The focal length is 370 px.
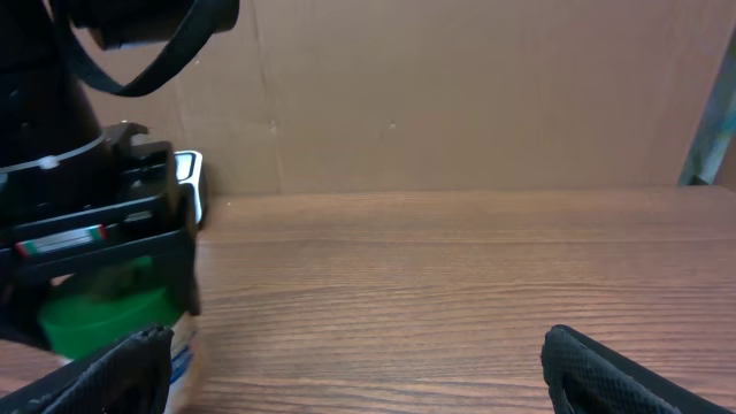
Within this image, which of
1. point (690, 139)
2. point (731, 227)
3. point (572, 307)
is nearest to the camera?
point (572, 307)

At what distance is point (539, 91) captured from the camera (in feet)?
1.849

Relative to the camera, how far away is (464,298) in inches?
15.14

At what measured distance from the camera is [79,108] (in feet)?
0.504

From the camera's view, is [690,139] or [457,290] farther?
[690,139]

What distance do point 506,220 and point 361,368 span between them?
326mm

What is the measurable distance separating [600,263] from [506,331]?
0.572ft

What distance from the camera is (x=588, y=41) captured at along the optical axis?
0.532 meters

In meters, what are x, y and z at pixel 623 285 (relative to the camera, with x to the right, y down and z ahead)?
(0.276, 0.085, 0.393)

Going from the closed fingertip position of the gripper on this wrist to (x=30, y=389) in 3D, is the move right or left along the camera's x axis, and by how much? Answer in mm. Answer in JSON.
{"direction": "left", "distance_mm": 53}

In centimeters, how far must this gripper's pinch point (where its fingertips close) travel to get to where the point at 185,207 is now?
13.5

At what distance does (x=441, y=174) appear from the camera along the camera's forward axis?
24.73 inches

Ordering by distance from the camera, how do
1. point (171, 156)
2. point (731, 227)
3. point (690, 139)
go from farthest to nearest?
point (690, 139) > point (731, 227) > point (171, 156)

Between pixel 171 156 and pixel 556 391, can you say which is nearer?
pixel 556 391

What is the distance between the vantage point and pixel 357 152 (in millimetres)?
617

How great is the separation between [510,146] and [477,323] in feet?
1.149

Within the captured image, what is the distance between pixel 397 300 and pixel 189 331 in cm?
21.8

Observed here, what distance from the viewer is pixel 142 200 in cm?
16.0

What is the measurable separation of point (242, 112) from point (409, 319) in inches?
16.64

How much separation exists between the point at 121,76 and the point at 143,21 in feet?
1.736

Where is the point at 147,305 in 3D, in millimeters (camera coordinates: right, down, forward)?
(-110, 51, 188)

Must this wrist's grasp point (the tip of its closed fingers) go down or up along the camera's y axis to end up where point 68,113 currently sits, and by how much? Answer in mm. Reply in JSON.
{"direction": "up", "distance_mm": 72}

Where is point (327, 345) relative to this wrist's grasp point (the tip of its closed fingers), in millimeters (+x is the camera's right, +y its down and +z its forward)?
(-33, 90, 239)

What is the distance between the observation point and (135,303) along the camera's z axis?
0.187 meters

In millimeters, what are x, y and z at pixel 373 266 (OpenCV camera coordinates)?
(10, 72, 442)

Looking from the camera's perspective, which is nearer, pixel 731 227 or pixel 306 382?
pixel 306 382

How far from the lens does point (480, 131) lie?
594mm
